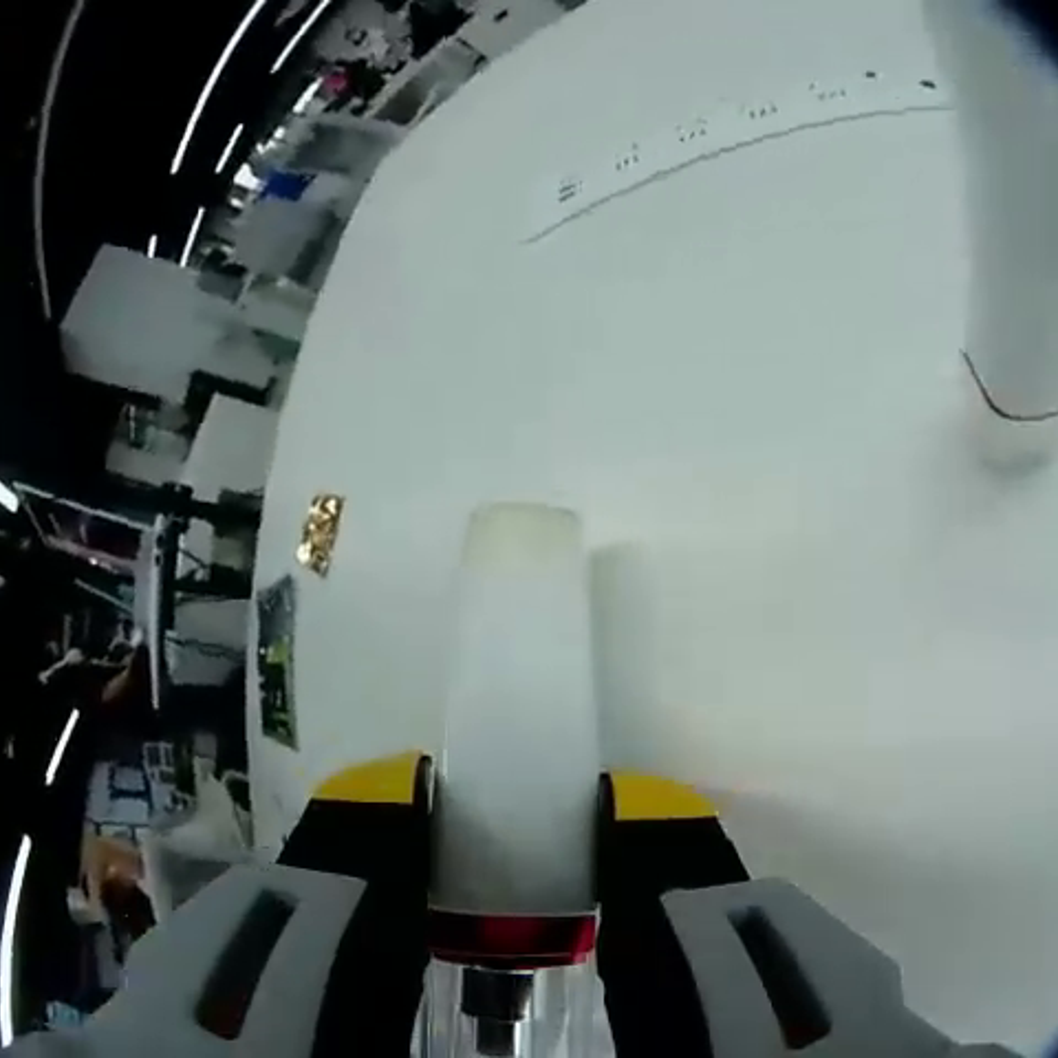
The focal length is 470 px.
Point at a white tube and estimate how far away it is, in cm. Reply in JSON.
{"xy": [516, 792], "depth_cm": 8.7}
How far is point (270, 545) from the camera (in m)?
0.483
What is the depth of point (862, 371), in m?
0.106
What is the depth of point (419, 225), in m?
0.374
